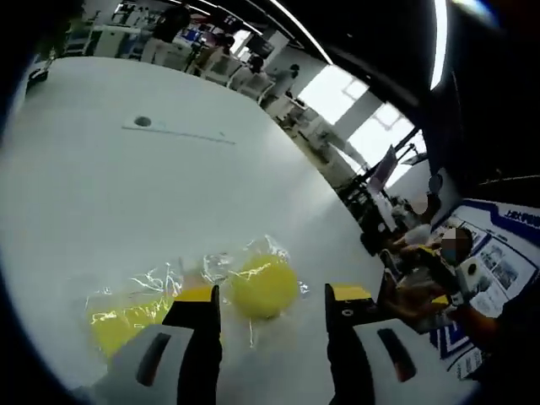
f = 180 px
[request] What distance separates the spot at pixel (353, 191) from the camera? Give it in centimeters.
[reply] Its depth is about 89.0 centimeters.
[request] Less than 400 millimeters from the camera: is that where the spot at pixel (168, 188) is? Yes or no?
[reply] Yes
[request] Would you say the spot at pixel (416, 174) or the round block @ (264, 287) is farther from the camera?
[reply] My answer is the spot at pixel (416, 174).
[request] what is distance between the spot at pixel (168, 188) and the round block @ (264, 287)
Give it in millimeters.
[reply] 189 millimeters or so.
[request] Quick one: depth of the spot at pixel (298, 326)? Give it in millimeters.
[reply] Its depth is about 211 millimeters.
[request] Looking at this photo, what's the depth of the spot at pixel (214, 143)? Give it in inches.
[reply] Around 15.1 inches.
